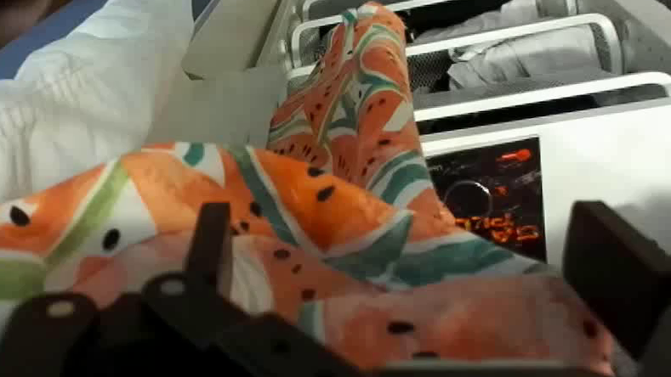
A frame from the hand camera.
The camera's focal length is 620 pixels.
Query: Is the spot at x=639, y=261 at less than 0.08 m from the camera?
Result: Nope
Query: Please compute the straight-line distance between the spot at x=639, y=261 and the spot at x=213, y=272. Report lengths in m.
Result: 0.087 m
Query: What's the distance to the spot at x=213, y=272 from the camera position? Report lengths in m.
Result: 0.126 m
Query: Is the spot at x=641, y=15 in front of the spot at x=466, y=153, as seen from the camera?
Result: Nope
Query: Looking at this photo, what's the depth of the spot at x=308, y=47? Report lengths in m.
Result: 1.156 m
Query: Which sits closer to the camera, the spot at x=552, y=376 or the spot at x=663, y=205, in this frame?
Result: The spot at x=552, y=376
